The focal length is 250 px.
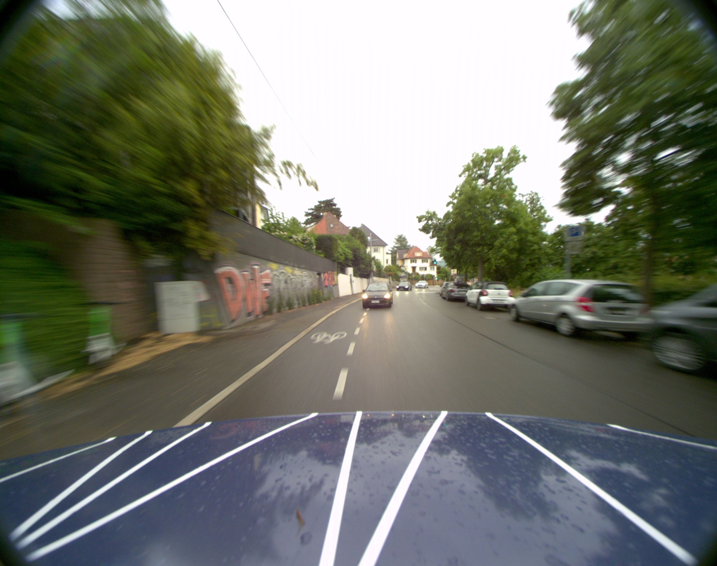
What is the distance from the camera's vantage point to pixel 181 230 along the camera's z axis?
6677 mm

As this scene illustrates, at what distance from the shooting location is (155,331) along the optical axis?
6.97 meters

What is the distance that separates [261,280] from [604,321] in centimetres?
1085

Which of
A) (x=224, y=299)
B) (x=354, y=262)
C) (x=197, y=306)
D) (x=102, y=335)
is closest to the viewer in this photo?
(x=102, y=335)

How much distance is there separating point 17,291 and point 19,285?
0.77ft

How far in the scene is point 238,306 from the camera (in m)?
8.44

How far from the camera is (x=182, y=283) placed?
7112 mm

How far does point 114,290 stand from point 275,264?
6.37 metres

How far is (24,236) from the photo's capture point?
507cm

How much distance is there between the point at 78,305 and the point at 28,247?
5.92ft

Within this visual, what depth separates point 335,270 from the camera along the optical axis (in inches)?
897

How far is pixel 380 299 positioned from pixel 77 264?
1221 centimetres

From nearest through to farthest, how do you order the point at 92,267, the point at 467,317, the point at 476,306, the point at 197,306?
the point at 92,267
the point at 197,306
the point at 467,317
the point at 476,306

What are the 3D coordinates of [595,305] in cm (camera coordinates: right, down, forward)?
(589, 49, 629)

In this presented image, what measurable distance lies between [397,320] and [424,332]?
253 cm

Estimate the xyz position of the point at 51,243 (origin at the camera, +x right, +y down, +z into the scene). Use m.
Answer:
(-6.37, -0.87, 5.19)

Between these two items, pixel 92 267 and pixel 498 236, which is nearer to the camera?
pixel 92 267

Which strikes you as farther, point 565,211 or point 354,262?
point 354,262

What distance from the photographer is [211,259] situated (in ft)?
24.1

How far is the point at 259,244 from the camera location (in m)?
10.2

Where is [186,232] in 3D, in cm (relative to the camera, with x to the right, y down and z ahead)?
(-437, -135, 634)

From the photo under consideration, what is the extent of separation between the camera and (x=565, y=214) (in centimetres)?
750
